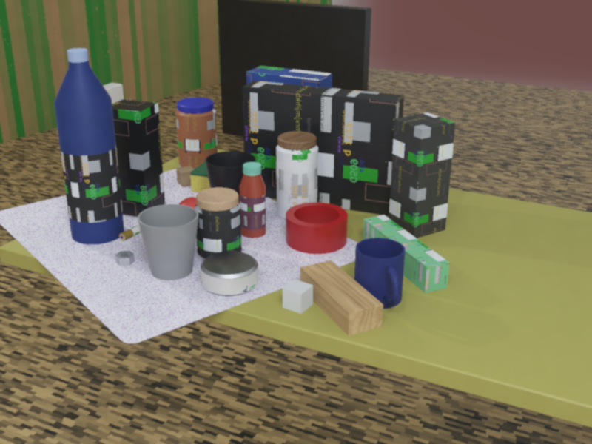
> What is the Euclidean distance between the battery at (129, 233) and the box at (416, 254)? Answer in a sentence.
A string stretched from the battery at (129, 233) to the box at (416, 254) would measure 0.48 m.
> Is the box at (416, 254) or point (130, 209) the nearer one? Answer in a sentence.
Checking the box at (416, 254) against point (130, 209), the one with less depth is the box at (416, 254).
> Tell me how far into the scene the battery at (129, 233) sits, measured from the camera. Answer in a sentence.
The distance from the camera to the battery at (129, 233) is 1.26 m.
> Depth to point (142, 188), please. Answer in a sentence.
From the viewpoint of this photo, point (142, 188) is 1.31 m away.
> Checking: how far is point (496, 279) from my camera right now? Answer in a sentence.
The depth of point (496, 279) is 1.14 m.
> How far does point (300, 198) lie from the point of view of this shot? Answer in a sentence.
The camera depth at point (300, 198) is 1.31 m.
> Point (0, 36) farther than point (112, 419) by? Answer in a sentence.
With point (112, 419) set to zero depth, point (0, 36) sits at 1.95 m.
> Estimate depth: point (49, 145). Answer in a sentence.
The depth of point (49, 145) is 4.04 m.
